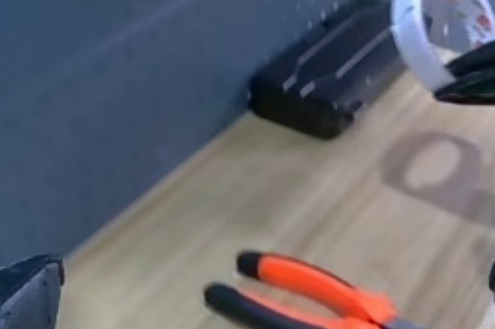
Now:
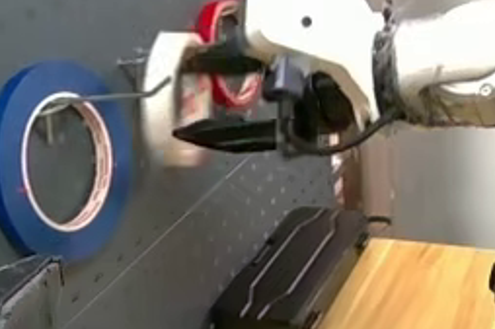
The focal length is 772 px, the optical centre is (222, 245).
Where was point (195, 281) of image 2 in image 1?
[244, 40]
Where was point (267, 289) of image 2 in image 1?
[315, 68]
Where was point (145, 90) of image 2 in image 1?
out of view
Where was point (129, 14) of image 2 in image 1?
out of view
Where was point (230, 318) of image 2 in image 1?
[270, 89]
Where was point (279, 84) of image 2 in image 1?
moved
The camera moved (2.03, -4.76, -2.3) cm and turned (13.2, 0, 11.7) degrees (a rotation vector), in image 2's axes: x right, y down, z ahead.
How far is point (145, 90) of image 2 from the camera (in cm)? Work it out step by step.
Same point in image 1: out of view, so can't triangulate
Depth by eye: about 51.5 cm
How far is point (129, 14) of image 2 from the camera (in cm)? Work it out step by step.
Same point in image 1: out of view, so can't triangulate
Depth by eye: about 50.6 cm
